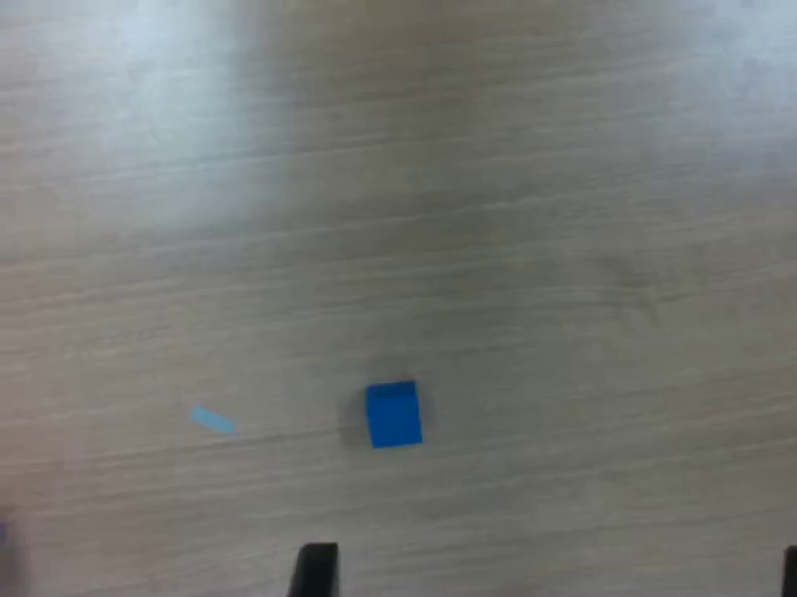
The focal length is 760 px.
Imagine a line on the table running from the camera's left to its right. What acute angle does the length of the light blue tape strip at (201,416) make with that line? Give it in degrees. 26
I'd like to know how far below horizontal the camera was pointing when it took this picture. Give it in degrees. 80
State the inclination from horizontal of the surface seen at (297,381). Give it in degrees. 0
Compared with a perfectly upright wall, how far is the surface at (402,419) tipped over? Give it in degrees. 88
